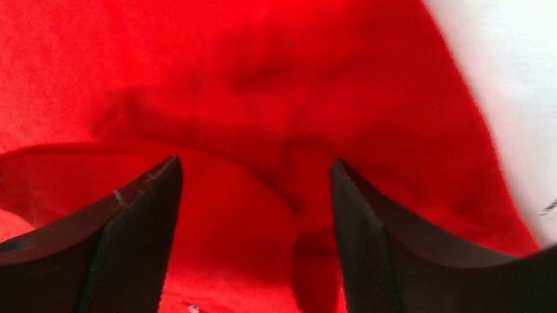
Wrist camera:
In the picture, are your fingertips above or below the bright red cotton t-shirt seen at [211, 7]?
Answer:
Below
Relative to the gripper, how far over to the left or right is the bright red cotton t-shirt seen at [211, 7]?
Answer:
0.6 inches left
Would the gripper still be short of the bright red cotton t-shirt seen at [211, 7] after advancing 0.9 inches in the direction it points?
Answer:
Yes
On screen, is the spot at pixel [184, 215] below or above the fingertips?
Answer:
Below
